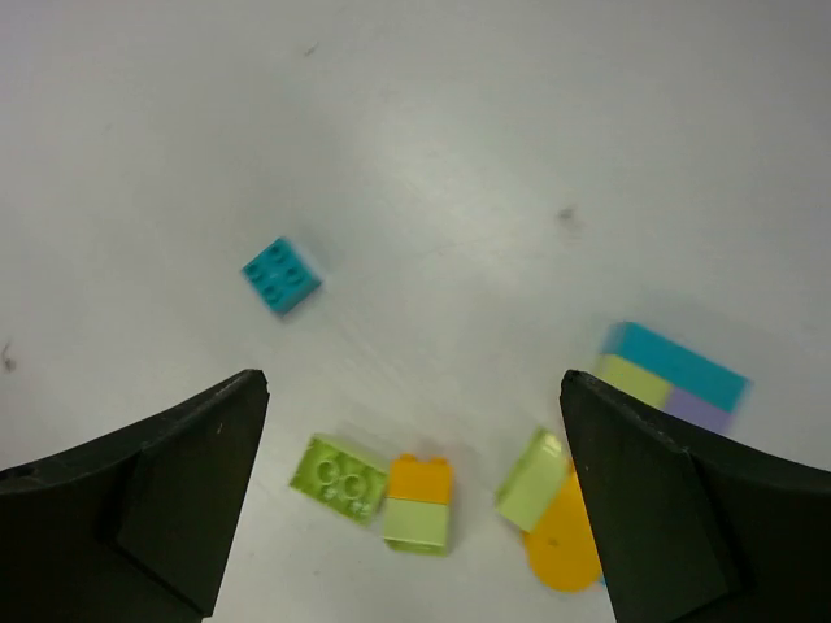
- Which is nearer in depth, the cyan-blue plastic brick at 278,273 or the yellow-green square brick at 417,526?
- the yellow-green square brick
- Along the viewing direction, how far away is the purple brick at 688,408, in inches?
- 9.8in
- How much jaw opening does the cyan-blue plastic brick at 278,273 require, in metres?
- 0.030m
